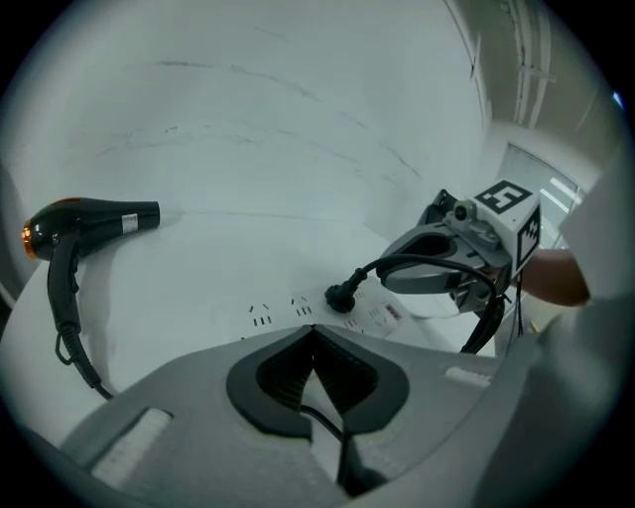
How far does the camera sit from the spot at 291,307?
0.143 meters
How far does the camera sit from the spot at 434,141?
0.527 meters
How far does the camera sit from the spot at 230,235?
0.252 meters
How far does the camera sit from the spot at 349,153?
0.383 meters
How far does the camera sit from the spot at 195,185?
0.247 meters
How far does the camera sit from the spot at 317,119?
0.287 meters
